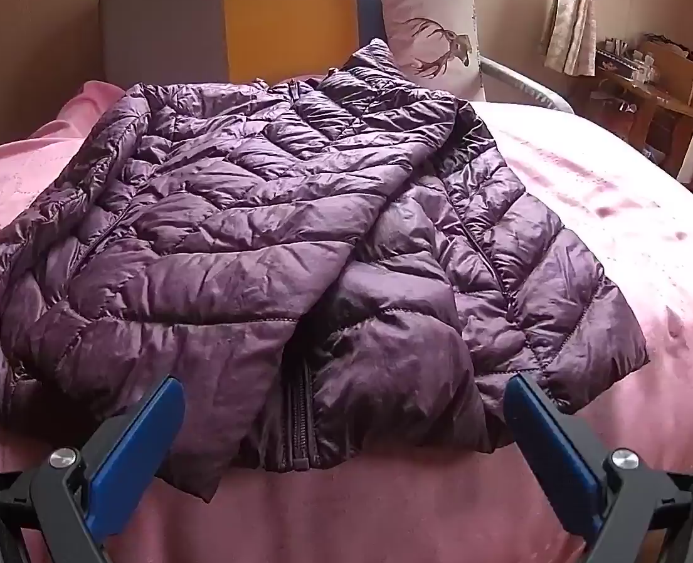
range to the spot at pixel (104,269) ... 0.181 meters
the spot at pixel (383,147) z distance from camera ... 0.367 meters
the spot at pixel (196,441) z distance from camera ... 0.133 meters
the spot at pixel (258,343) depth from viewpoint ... 0.154 meters
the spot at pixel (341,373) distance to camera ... 0.170 meters
